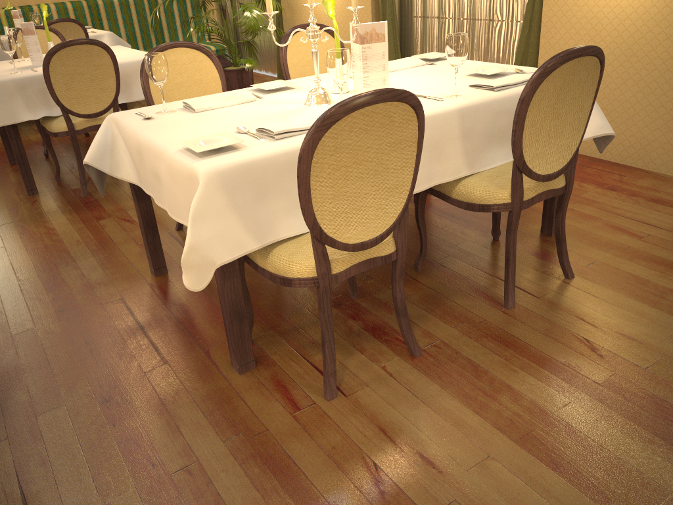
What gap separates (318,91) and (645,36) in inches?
84.7

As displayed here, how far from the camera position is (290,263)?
5.78ft

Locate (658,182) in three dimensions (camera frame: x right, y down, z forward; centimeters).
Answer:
(183, -40, 332)

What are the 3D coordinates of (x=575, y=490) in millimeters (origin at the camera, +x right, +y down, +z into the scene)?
(614, 612, 1498)

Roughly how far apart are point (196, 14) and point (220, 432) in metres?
7.53

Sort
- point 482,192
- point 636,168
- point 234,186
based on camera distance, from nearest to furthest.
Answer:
point 234,186 → point 482,192 → point 636,168

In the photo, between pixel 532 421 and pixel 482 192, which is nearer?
pixel 532 421

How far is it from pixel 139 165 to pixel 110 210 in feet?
4.90

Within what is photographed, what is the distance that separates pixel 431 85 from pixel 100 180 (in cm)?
145

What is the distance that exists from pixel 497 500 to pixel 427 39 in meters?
4.25

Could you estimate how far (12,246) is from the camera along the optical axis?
124 inches

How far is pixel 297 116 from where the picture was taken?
2150mm

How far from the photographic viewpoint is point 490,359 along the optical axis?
200 cm

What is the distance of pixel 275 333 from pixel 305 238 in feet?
1.82

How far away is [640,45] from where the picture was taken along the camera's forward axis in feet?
10.9

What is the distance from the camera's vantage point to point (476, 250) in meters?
2.73

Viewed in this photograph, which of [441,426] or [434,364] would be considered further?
[434,364]

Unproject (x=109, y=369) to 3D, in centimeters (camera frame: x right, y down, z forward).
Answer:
(-82, 42, 210)

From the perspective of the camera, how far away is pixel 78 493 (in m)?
1.60

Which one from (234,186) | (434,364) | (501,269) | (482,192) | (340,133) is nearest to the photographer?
(340,133)

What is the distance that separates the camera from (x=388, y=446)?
1.68m

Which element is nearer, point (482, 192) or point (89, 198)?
point (482, 192)

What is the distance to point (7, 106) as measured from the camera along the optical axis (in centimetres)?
358
